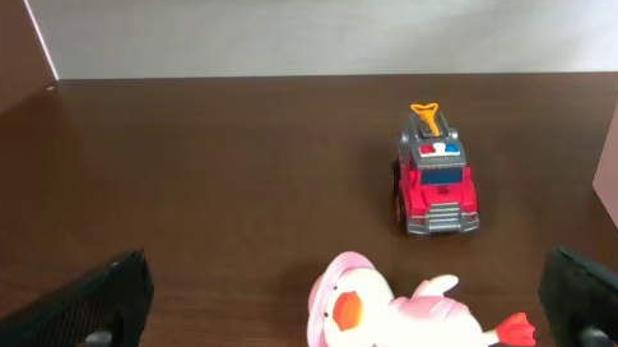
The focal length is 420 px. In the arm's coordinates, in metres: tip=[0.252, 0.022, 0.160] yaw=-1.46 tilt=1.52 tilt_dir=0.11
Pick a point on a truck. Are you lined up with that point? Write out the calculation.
Truck: pixel (433, 189)
Where the gripper would land if lowered straight down: below the image
Gap right in the image ≈ 0.061 m
Gap up in the image ≈ 0.193 m
Image right, in the arm's axes = (cos(yaw), sin(yaw)) = (cos(-1.46), sin(-1.46)) = (0.111, -0.994)
Image up, in the arm's axes = (-sin(yaw), cos(yaw)) = (0.994, 0.111)
Move = gap right × image right + gap up × image up = 0.061 × (0.111, -0.994) + 0.193 × (0.994, 0.111) = (0.199, -0.039) m
New position = tip + move = (0.252, 0.022) + (0.199, -0.039) = (0.451, -0.017) m
Length of the move = √(0.199² + (-0.039)²) = 0.203 m
Lined up (within 0.02 m)? 0.203 ≥ 0.02, so no
